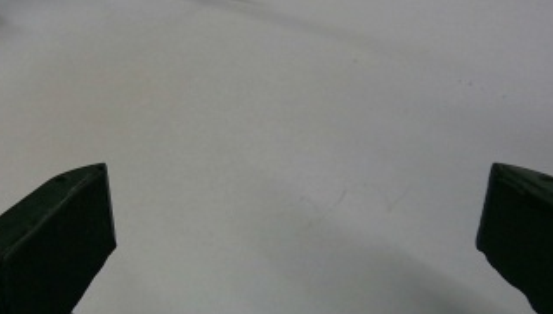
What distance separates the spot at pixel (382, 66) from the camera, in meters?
0.196

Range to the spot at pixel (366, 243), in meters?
0.141

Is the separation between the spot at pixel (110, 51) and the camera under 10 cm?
No.

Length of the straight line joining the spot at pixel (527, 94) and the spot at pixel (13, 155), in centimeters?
27.7

